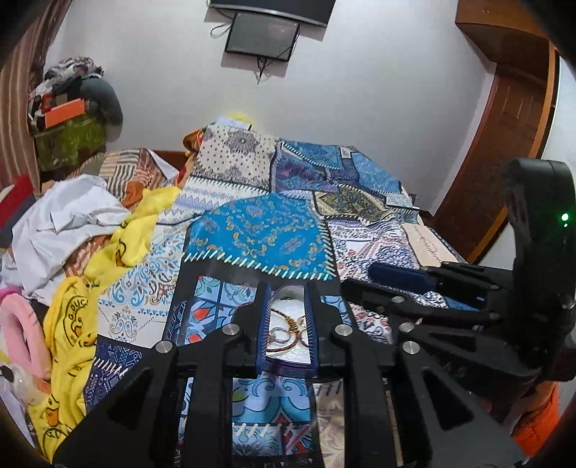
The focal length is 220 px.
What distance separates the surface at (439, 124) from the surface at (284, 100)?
Around 1356 millimetres.

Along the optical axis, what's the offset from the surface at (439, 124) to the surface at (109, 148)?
Around -269 millimetres.

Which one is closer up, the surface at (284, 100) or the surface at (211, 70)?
The surface at (211, 70).

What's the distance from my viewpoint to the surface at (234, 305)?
Around 239 millimetres.

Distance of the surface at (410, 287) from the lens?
Around 147 millimetres.

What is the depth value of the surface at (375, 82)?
Around 1216 millimetres.

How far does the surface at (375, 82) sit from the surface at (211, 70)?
Around 1108 millimetres.

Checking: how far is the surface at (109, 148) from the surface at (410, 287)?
Around 1898 millimetres.

